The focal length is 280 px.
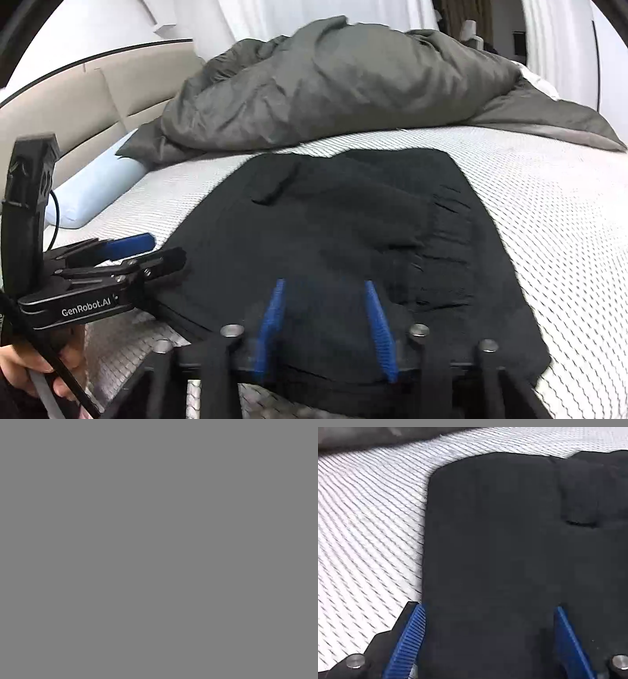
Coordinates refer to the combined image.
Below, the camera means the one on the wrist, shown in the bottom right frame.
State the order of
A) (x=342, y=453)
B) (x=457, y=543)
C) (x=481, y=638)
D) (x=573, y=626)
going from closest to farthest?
(x=573, y=626) < (x=481, y=638) < (x=457, y=543) < (x=342, y=453)

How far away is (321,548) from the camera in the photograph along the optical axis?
25.1cm

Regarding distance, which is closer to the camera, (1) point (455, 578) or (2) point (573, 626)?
(2) point (573, 626)

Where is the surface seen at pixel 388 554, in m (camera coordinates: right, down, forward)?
(-0.078, 0.002, 0.244)

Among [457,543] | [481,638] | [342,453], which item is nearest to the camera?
[481,638]

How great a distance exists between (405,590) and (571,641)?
15.3cm

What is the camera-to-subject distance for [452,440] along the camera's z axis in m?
0.436

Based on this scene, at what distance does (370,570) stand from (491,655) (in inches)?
5.57

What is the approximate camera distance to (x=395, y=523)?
0.275 metres

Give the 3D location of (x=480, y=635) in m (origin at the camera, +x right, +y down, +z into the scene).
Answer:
(0.004, 0.045, 0.147)

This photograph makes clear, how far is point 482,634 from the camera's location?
0.484 ft

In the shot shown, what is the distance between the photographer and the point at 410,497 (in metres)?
0.309

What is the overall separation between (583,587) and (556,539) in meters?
0.046

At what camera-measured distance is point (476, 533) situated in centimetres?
20.9

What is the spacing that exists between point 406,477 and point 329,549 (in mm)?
148

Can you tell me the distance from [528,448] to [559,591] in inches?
11.69

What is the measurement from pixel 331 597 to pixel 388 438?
0.319m

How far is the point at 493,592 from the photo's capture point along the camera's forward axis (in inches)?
6.68

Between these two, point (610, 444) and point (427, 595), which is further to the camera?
point (610, 444)

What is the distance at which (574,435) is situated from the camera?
441mm

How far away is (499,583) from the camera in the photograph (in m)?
0.175

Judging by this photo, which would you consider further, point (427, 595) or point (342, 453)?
point (342, 453)

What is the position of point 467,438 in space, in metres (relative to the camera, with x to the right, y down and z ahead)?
(-0.011, -0.195, 0.440)
